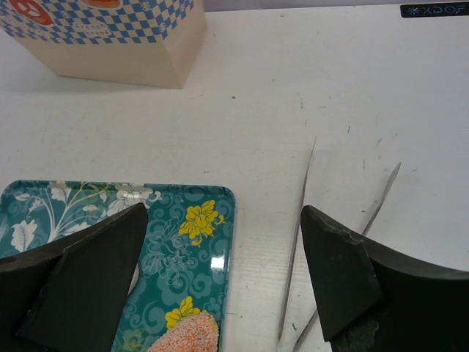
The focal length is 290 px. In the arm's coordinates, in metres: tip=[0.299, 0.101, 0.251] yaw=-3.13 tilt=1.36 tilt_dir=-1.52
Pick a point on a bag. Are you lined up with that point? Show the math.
Bag: at (139, 42)
Going straight down, the gripper lands at: (261, 278)
Offset right in the picture ≈ -0.160 m
Offset up in the picture ≈ 0.317 m
Picture right, in the arm's axes = (cos(yaw), sin(yaw)) = (cos(-3.13), sin(-3.13)) = (-1.000, -0.012)
Picture up, in the arm's axes = (-sin(yaw), cos(yaw)) = (0.012, -1.000)
Move = offset right · picture right + offset up · picture up = -0.160 · (-1.000, -0.012) + 0.317 · (0.012, -1.000) = (0.164, -0.315) m
Goal = tip + move = (0.299, 0.101) + (0.164, -0.315) = (0.463, -0.214) m
Length of the move = √(0.164² + (-0.315)²) = 0.355 m
Lined up (within 0.02 m)? 0.355 ≥ 0.02, so no
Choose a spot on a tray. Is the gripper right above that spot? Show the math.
Tray: at (185, 256)
Going straight down, the gripper lands at: (261, 278)
Offset right in the picture ≈ -0.099 m
Offset up in the picture ≈ 0.027 m
Picture right, in the arm's axes = (cos(yaw), sin(yaw)) = (cos(-3.13), sin(-3.13)) = (-1.000, -0.012)
Picture up, in the arm's axes = (-sin(yaw), cos(yaw)) = (0.012, -1.000)
Move = offset right · picture right + offset up · picture up = -0.099 · (-1.000, -0.012) + 0.027 · (0.012, -1.000) = (0.099, -0.026) m
Goal = tip + move = (0.299, 0.101) + (0.099, -0.026) = (0.398, 0.075) m
Length of the move = √(0.099² + (-0.026)²) = 0.102 m
Lined up (within 0.02 m)? 0.102 ≥ 0.02, so no
